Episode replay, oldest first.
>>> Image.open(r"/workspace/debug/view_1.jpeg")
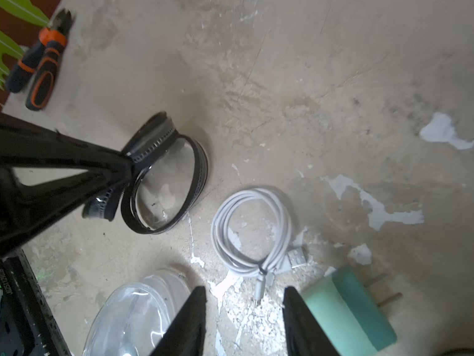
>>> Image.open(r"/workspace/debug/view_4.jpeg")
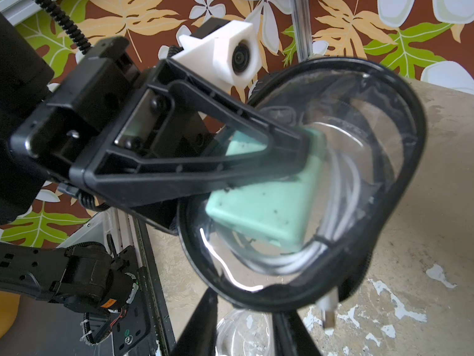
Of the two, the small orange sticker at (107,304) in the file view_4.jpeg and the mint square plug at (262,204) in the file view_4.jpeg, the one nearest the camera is the mint square plug.
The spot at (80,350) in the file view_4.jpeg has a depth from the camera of four hundred sixteen millimetres.
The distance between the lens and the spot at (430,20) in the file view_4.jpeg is three hundred ninety-eight millimetres.
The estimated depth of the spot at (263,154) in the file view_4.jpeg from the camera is seventy-nine millimetres.
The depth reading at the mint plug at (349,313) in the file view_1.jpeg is one hundred twenty-four millimetres.
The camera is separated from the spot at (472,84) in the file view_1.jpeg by one hundred thirty-nine millimetres.
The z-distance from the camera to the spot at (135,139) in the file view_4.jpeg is eighty-eight millimetres.
